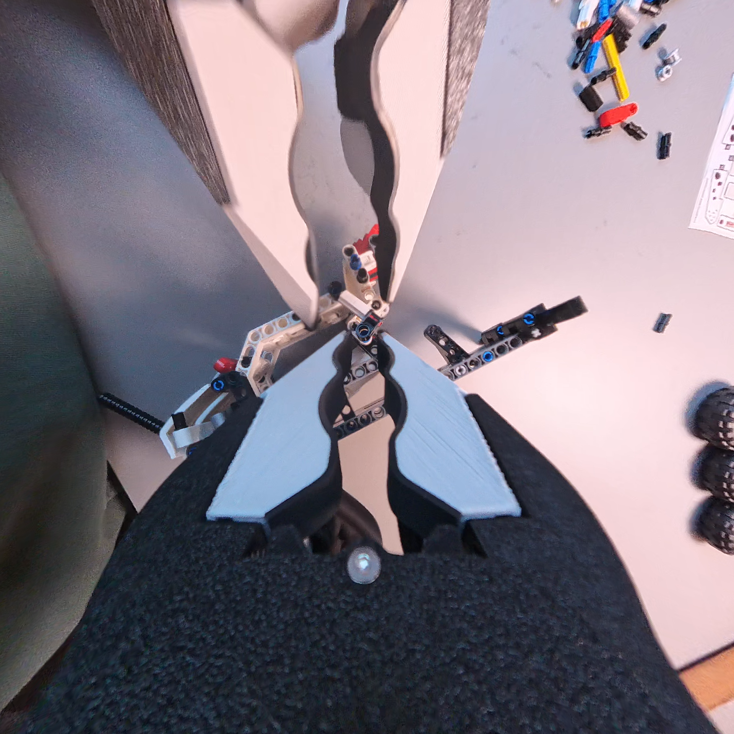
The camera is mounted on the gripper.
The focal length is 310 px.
Question: Which is farther away in this picture, the black ridged rod near <127, 409> or the printed sheet near <719, 159>?
Answer: the printed sheet

Question: Which is farther away in this picture, the blue pin near <363, 328> or the point at <604, 128>?
Answer: the point at <604, 128>

Question: Which is farther away in this picture, the point at <3, 254> or the point at <446, 166>?
Answer: the point at <446, 166>

Question: Which is farther away in this picture, the point at <699, 63> or the point at <255, 60>?
Answer: the point at <699, 63>

Question: Which is farther away in this picture, the point at <594, 148> or the point at <480, 418>?
Answer: the point at <594, 148>

